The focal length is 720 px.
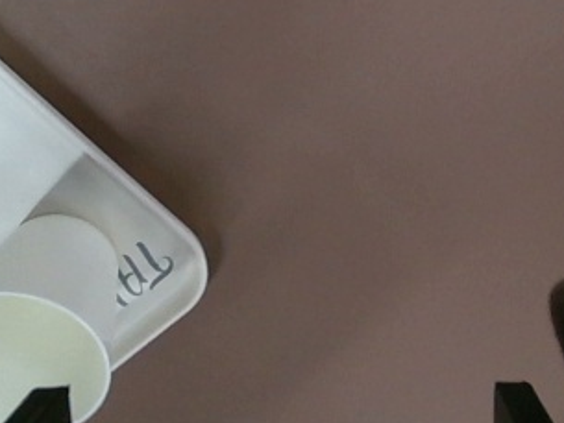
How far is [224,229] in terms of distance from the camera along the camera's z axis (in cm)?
38.1

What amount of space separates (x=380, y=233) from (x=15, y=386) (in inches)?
7.43

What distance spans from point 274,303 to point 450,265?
0.099 meters

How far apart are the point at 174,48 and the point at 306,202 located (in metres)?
0.104

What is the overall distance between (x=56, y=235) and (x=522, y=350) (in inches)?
10.67

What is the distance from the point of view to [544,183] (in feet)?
1.229

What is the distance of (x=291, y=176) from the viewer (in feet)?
1.205

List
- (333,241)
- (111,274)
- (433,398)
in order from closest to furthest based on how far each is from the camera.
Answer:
(111,274), (333,241), (433,398)

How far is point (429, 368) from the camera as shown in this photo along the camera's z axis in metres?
0.431

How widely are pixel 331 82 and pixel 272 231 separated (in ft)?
0.288

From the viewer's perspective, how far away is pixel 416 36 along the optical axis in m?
0.334

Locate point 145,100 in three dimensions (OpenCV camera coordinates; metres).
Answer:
(-0.065, -0.054, 0.345)

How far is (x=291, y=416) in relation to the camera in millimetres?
444

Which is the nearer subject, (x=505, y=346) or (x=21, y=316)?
(x=21, y=316)

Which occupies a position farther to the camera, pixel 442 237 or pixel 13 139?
pixel 442 237

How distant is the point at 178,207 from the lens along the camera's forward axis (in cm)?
37.4

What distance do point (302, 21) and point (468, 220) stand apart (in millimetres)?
142

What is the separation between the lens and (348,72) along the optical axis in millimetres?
342

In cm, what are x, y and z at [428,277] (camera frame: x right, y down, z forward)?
(8.2, 3.7, 40.0)

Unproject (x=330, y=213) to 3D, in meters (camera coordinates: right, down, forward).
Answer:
(0.026, 0.001, 0.378)

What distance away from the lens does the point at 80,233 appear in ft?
1.176

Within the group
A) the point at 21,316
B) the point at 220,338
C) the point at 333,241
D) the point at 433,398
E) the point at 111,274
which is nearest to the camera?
the point at 21,316

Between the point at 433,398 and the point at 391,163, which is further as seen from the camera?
the point at 433,398
